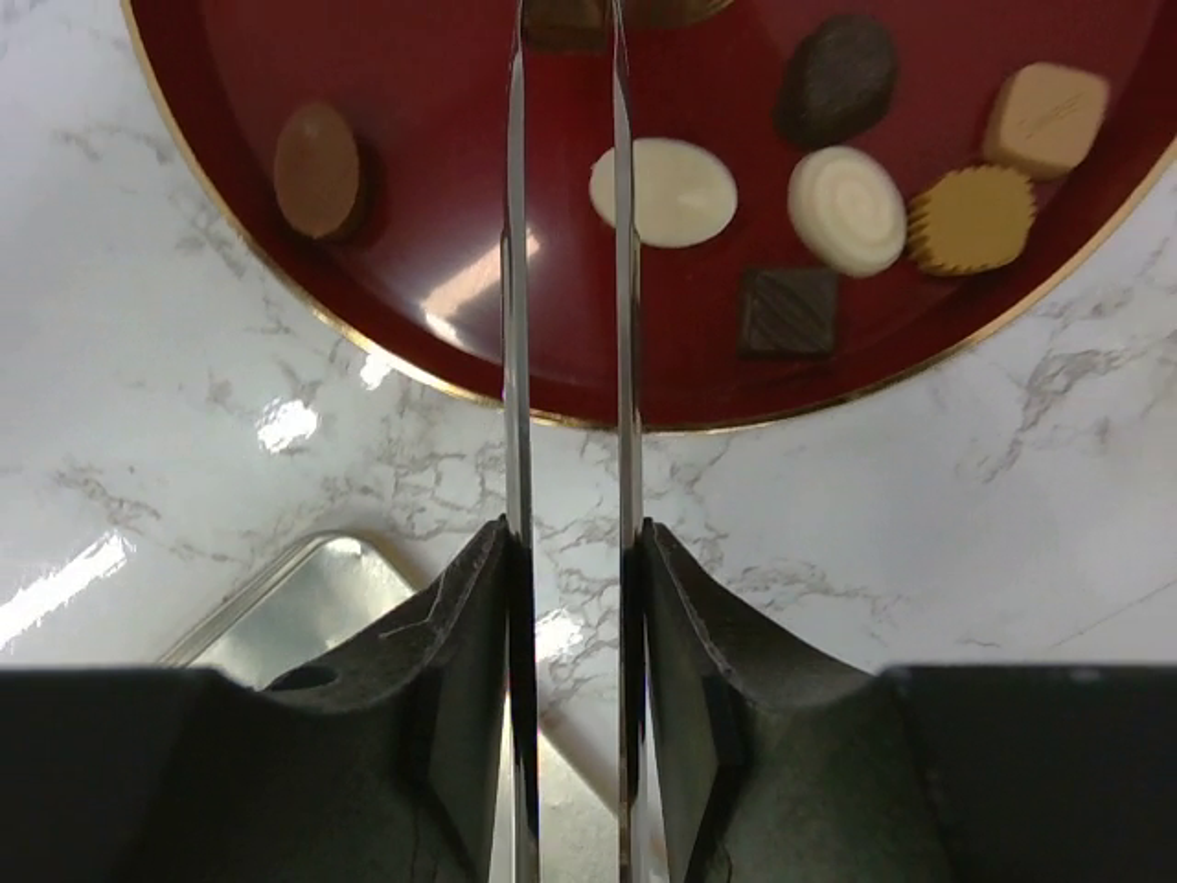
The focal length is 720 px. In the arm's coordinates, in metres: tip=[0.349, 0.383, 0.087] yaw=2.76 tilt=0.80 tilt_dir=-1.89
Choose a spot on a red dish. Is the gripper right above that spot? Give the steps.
Red dish: pixel (414, 72)
Where the gripper would land: (593, 492)
Offset right in the picture: about -0.052 m
Offset up in the picture: about 0.127 m
Picture right, in the arm's axes = (cos(yaw), sin(yaw)) = (cos(2.76), sin(2.76)) = (-0.928, 0.372)
Picture up, in the arm's axes = (-sin(yaw), cos(yaw)) = (-0.372, -0.928)
Move = offset right * picture right + offset up * picture up = -0.052 * (-0.928, 0.372) + 0.127 * (-0.372, -0.928) = (0.001, -0.137) m
Goal = tip + move = (0.349, 0.383) + (0.001, -0.137) = (0.350, 0.246) m
Length of the move = sqrt(0.001^2 + (-0.137)^2) = 0.137 m
Lined up (within 0.02 m)? 0.137 >= 0.02, so no
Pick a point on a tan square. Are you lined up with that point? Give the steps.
Tan square: pixel (1049, 111)
Where the gripper would land: (593, 492)
Offset right in the picture: about 0.124 m
Offset up in the picture: about 0.106 m
Picture right, in the arm's axes = (cos(yaw), sin(yaw)) = (cos(2.76), sin(2.76)) = (-0.928, 0.372)
Picture up, in the arm's axes = (-sin(yaw), cos(yaw)) = (-0.372, -0.928)
Move = offset right * picture right + offset up * picture up = 0.124 * (-0.928, 0.372) + 0.106 * (-0.372, -0.928) = (-0.155, -0.052) m
Goal = tip + move = (0.349, 0.383) + (-0.155, -0.052) = (0.194, 0.331) m
Length of the move = sqrt((-0.155)^2 + (-0.052)^2) = 0.163 m
Lined up (within 0.02 m)? 0.163 >= 0.02, so no
